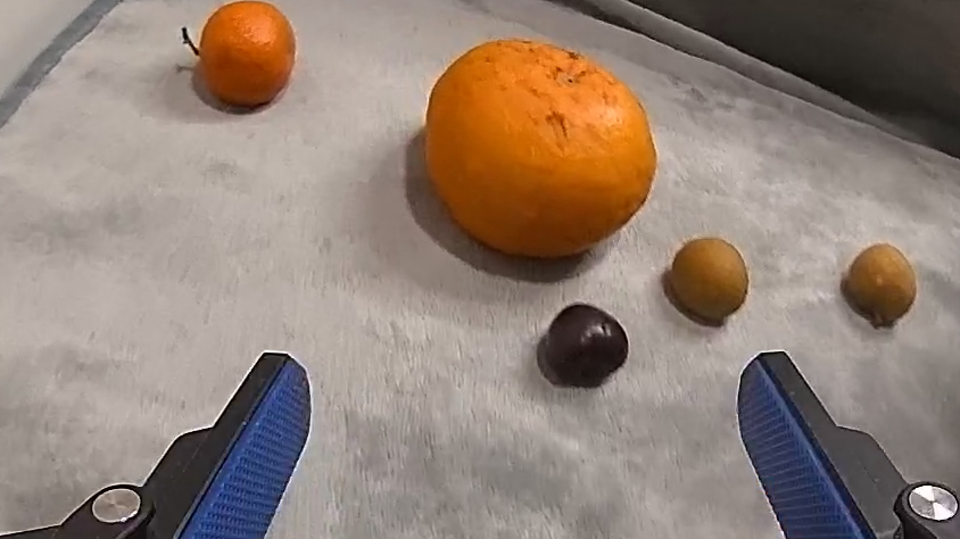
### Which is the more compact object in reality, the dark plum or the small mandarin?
dark plum

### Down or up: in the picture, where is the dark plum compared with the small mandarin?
down

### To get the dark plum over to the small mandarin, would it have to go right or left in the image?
left

